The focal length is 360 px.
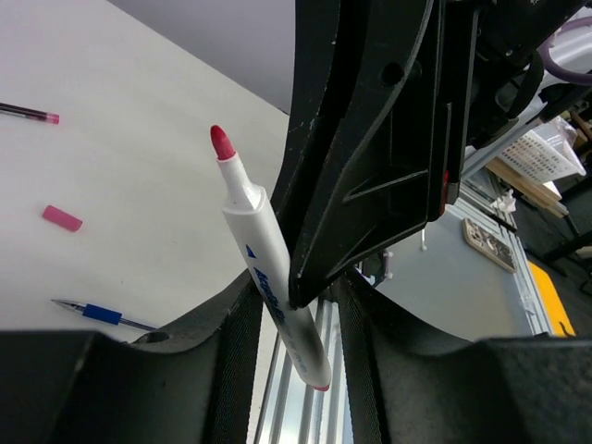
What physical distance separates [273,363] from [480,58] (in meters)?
0.317

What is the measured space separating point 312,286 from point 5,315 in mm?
283

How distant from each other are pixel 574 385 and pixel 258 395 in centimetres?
35.3

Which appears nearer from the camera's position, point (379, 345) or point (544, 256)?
point (379, 345)

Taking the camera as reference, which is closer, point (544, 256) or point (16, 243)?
point (16, 243)

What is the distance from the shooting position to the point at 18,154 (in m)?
0.348

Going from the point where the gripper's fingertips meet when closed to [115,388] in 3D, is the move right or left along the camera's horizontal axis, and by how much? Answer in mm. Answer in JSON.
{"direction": "left", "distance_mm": 18}

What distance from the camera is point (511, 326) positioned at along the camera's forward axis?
2.138ft

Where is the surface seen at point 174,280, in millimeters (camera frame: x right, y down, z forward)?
(-127, 57, 361)

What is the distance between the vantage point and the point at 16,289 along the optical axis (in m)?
0.286

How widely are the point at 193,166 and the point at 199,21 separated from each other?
1.070ft

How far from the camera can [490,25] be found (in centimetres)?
18.0

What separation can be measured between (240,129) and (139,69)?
16.2 centimetres

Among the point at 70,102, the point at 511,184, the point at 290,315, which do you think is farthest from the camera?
the point at 511,184

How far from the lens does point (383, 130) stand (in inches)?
5.48

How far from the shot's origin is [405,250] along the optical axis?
23.96 inches

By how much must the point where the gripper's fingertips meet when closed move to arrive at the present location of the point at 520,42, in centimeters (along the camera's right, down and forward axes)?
(11.3, -11.1, 3.3)

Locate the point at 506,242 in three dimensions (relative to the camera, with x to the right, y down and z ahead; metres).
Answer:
(0.482, 0.045, 0.846)

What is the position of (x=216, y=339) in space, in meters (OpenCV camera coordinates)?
(-0.017, 0.024, 0.074)

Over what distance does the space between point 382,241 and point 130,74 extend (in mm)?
493

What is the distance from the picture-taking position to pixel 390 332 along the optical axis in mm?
77

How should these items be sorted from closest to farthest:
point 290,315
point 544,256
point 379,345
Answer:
point 379,345 < point 290,315 < point 544,256

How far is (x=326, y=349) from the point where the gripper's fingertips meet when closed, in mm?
291

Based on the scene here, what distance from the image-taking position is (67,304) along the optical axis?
0.967 feet

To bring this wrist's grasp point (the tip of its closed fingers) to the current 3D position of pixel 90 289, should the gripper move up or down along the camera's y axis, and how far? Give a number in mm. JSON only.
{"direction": "down", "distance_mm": 40}

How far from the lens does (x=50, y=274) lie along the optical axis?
0.305 m

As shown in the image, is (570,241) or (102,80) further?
(570,241)
